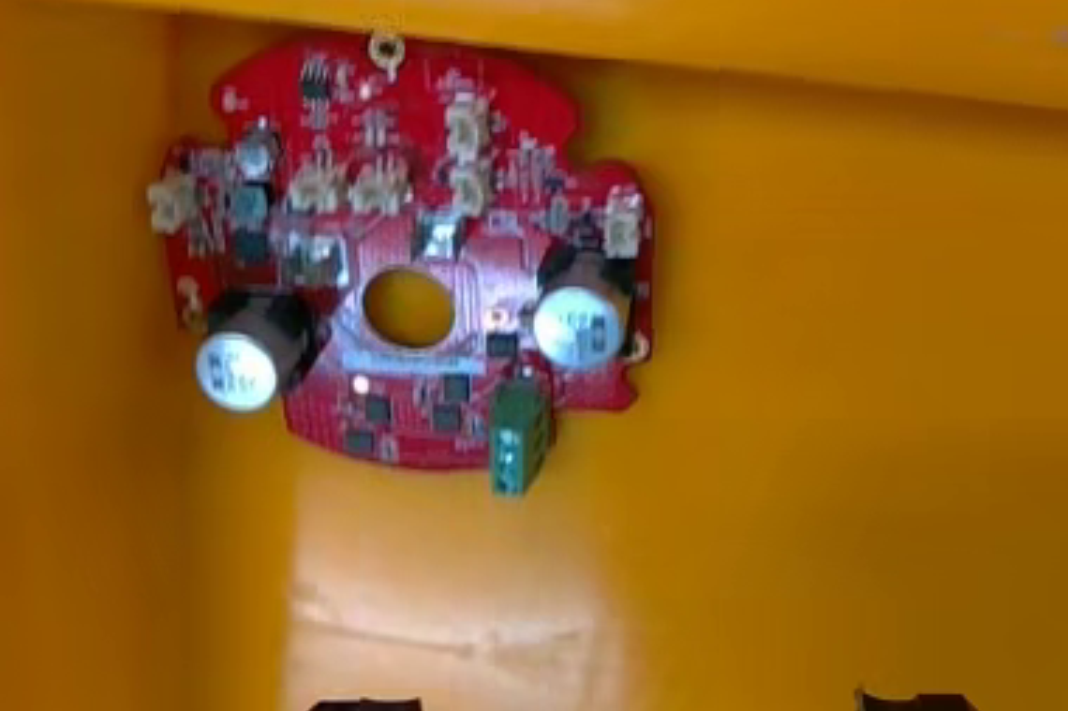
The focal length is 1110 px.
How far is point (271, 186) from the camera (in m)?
0.200
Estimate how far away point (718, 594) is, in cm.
22.5
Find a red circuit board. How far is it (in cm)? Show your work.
Pixel: (358, 161)
Edge pixels: (167, 251), (650, 251)
Span in the image = 650 − 167 = 483 px
True span ≈ 9.2 cm
Depth = focal length × true span / span in the image = 1110 × 9.2 / 483 = 21.1 cm
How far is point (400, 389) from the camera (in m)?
0.216
